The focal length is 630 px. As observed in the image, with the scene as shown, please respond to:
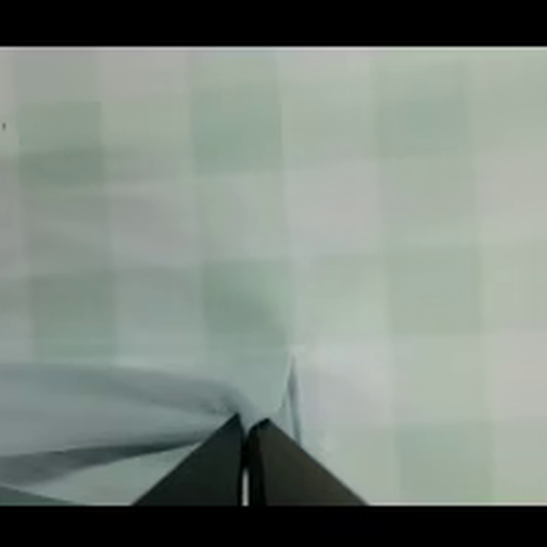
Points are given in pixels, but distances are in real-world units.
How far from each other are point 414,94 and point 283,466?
7.11 inches

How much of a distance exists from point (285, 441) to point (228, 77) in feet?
0.56

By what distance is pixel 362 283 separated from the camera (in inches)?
10.58

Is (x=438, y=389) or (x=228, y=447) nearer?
(x=228, y=447)

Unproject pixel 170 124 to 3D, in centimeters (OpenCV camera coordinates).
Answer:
(-4.5, -6.5, 27.6)

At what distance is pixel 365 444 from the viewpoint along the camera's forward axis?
0.27 m

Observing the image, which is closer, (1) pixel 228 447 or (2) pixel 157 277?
(1) pixel 228 447

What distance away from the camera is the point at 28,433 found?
0.890 feet

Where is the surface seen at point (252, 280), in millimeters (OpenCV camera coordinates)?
(-9, 3, 272)

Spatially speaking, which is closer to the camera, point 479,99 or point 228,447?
point 228,447

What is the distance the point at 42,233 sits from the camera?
0.907 feet

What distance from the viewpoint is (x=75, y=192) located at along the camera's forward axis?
276mm

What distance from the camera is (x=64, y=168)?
277 millimetres

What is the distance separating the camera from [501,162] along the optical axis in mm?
269

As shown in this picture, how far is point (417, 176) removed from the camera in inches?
10.61

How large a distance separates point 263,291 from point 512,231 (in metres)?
0.11

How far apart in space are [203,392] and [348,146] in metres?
0.12

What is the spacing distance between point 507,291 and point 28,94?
0.22 meters

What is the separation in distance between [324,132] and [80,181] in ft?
0.35

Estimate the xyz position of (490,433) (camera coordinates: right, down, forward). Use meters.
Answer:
(0.091, 0.067, 0.264)

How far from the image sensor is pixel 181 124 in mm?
276
